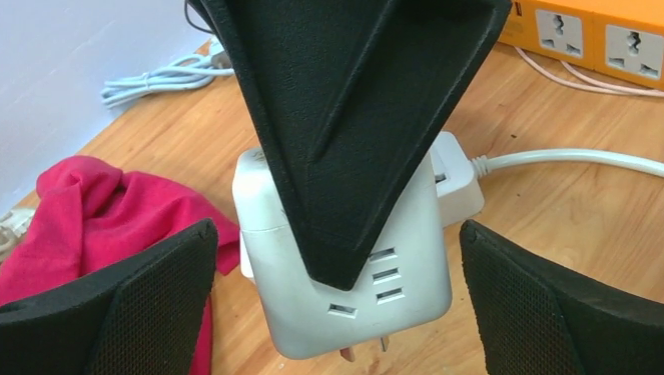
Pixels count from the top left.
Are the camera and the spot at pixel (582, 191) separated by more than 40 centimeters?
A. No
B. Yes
A

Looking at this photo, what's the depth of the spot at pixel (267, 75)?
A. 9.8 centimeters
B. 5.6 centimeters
A

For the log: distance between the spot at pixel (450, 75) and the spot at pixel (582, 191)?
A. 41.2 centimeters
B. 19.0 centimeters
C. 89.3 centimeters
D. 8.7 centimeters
B

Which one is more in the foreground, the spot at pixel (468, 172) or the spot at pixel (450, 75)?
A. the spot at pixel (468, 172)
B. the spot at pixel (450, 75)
B

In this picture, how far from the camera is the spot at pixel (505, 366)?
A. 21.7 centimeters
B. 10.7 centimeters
B

